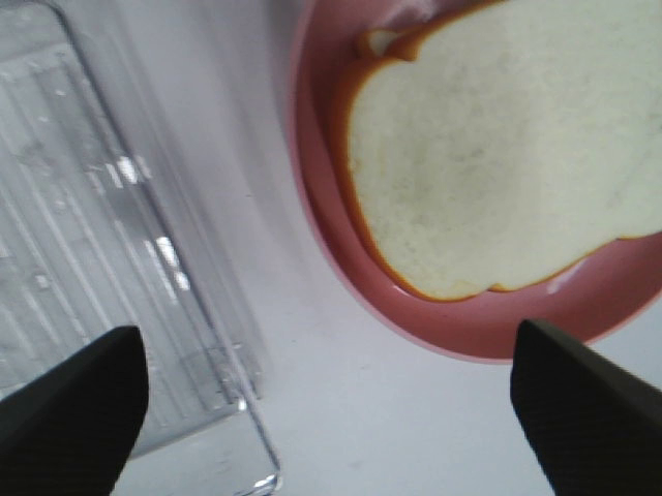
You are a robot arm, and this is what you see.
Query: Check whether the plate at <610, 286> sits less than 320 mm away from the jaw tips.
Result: yes
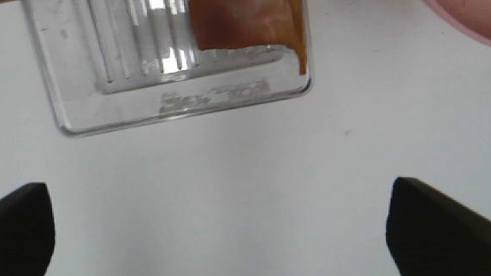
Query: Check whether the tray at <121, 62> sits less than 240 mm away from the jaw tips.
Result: yes
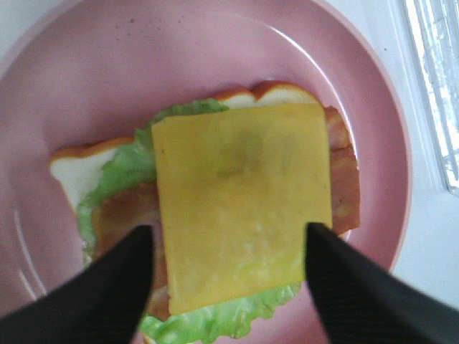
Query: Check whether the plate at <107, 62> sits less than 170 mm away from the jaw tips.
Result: yes
